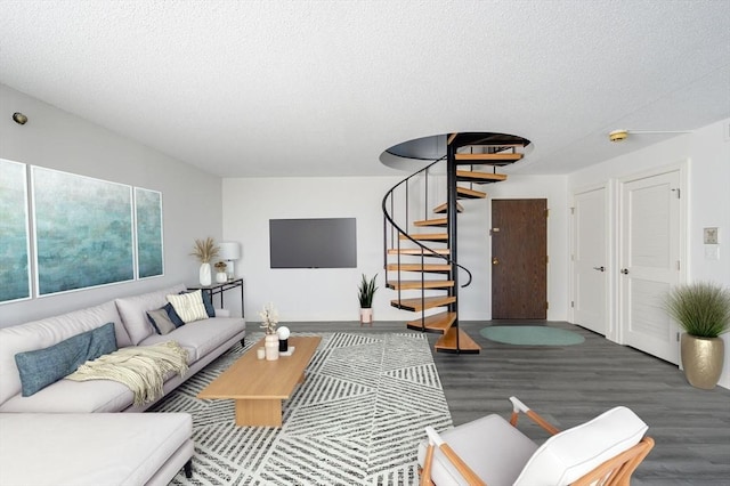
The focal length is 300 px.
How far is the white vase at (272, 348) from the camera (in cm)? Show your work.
Endpoints: (271, 334), (271, 360)
Actual size ~ 23.3 cm
Apparent size = 360 - 334 = 26 px
Distance from the camera = focal length * actual size / apparent size = 300 * 23.3 / 26 = 268.8 cm
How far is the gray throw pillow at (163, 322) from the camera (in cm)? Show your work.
Endpoints: (154, 309), (168, 333)
Actual size ~ 28.0 cm
Apparent size = sqrt((168 - 154)**2 + (333 - 309)**2) = 28 px
Distance from the camera = focal length * actual size / apparent size = 300 * 28.0 / 28 = 300.0 cm
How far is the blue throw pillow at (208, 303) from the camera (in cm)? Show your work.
Endpoints: (205, 289), (211, 317)
Actual size ~ 35.7 cm
Apparent size = sqrt((211 - 205)**2 + (317 - 289)**2) = 29 px
Distance from the camera = focal length * actual size / apparent size = 300 * 35.7 / 29 = 369.3 cm
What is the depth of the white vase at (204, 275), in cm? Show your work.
Endpoints: (205, 262), (205, 286)
Actual size ~ 32.6 cm
Apparent size = 286 - 262 = 24 px
Distance from the camera = focal length * actual size / apparent size = 300 * 32.6 / 24 = 407.5 cm
